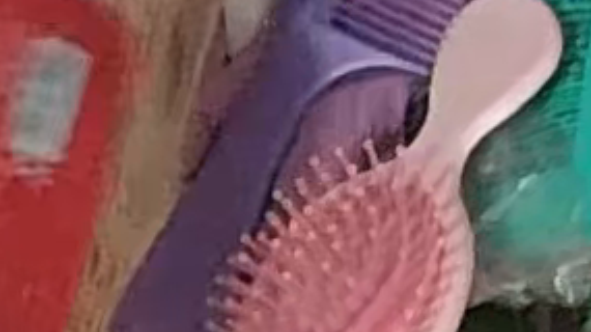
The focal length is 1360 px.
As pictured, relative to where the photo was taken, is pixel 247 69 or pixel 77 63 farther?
pixel 247 69

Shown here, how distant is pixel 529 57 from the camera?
0.354 meters

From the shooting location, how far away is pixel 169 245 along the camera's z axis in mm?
377

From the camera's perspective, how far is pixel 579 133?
0.353 m

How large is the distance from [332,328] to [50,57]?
0.100m

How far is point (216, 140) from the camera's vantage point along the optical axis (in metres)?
0.376

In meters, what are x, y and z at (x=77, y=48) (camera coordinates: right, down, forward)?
(-0.044, -0.024, 0.279)

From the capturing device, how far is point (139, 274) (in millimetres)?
376

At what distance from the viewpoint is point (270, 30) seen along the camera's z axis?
380 mm

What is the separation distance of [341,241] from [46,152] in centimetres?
8.7

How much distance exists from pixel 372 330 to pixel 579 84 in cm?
9.2

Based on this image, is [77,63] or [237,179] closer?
[77,63]

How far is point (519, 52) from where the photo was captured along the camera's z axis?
1.164 feet

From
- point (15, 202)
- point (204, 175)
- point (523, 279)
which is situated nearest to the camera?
point (15, 202)

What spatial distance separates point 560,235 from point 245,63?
10.1 cm

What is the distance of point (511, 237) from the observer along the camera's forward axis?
1.134 feet

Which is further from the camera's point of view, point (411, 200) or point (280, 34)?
point (280, 34)

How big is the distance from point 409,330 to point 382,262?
1.8 centimetres

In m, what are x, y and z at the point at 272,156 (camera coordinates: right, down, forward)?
(-0.006, -0.003, 0.374)

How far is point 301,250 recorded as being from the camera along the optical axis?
0.334 metres

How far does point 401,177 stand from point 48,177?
0.342 feet

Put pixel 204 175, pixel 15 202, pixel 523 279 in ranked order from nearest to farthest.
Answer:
pixel 15 202, pixel 523 279, pixel 204 175

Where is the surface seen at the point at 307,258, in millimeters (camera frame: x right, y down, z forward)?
(3, 23, 333)
